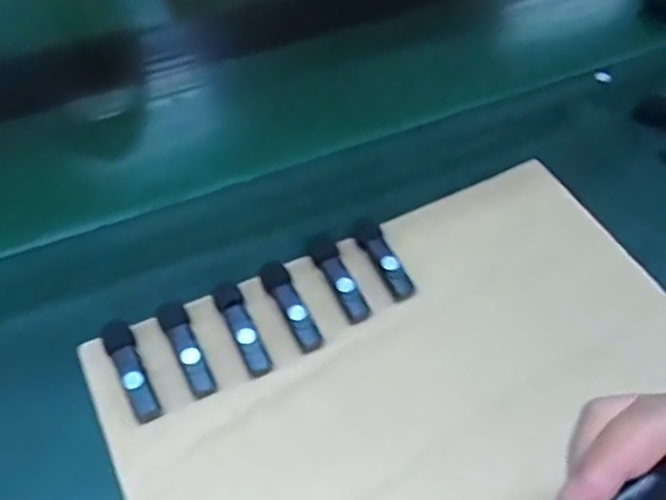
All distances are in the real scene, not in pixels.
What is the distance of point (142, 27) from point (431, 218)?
53.4cm

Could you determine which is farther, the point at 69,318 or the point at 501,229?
the point at 501,229

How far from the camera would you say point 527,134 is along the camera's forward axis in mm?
508

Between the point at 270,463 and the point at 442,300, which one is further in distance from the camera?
the point at 442,300

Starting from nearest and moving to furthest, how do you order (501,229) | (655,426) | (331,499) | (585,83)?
(655,426) → (331,499) → (501,229) → (585,83)

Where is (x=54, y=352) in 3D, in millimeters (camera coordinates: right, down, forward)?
(-169, 62, 369)

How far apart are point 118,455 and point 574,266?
307 mm

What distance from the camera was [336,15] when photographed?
2.981 ft

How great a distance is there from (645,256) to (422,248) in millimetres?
181

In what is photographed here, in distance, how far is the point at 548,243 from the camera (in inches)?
17.03

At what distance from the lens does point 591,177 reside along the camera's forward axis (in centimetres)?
50.2

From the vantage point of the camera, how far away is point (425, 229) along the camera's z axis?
427 mm

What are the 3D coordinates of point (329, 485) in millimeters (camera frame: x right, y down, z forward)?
(-2, 134, 357)

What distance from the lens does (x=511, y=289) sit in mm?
416

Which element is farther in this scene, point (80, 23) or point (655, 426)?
point (80, 23)

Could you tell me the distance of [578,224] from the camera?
439 mm

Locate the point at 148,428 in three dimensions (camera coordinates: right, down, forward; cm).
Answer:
(-10.6, 10.3, 35.3)

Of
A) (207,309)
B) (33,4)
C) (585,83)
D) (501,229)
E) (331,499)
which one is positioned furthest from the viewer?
(33,4)

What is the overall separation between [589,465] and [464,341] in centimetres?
18.7

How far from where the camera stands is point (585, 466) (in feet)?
0.700

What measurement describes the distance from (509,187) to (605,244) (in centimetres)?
7.3

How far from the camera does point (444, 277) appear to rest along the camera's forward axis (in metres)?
0.417

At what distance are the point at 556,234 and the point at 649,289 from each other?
0.066 meters
